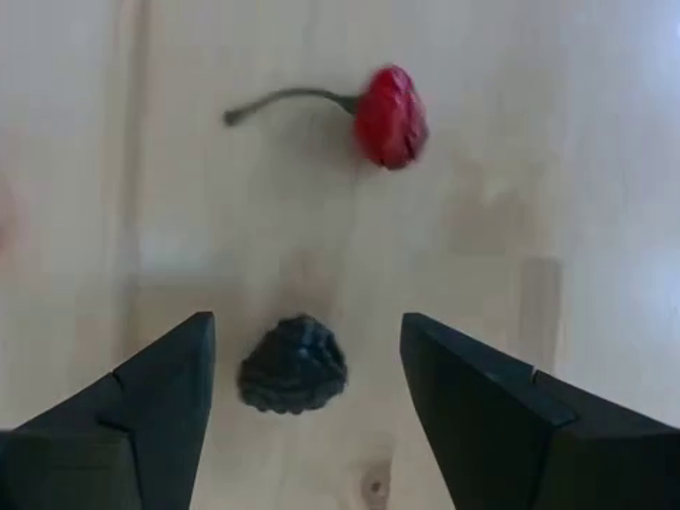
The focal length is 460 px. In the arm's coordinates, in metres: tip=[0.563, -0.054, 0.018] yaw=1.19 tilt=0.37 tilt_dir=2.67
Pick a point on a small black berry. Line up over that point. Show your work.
Small black berry: pixel (291, 364)
Spot straight below the gripper: (320, 334)
Offset right in the picture ≈ -0.007 m
Offset up in the picture ≈ -0.007 m
Picture right, in the arm's axes = (cos(yaw), sin(yaw)) = (cos(1.19), sin(1.19)) = (0.372, 0.928)
Picture up, in the arm's axes = (-sin(yaw), cos(yaw)) = (-0.928, 0.372)
Move = offset right · picture right + offset up · picture up = -0.007 · (0.372, 0.928) + (-0.007) · (-0.928, 0.372) = (0.004, -0.009) m
New position = tip + move = (0.563, -0.054) + (0.004, -0.009) = (0.567, -0.063) m
Distance to move = √(0.004² + (-0.009)²) = 0.010 m
Lined up before moving (within 0.02 m)? 0.010 < 0.02, so yes
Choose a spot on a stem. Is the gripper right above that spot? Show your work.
Stem: pixel (308, 94)
Spot straight below the gripper: (320, 334)
Offset right in the picture ≈ -0.002 m
Offset up in the picture ≈ 0.062 m
Picture right, in the arm's axes = (cos(yaw), sin(yaw)) = (cos(1.19), sin(1.19)) = (0.372, 0.928)
Picture up, in the arm's axes = (-sin(yaw), cos(yaw)) = (-0.928, 0.372)
Move = offset right · picture right + offset up · picture up = -0.002 · (0.372, 0.928) + 0.062 · (-0.928, 0.372) = (-0.058, 0.021) m
New position = tip + move = (0.563, -0.054) + (-0.058, 0.021) = (0.505, -0.033) m
Distance to move = √((-0.058)² + 0.021²) = 0.062 m
Lined up (within 0.02 m)? 0.062 ≥ 0.02, so no
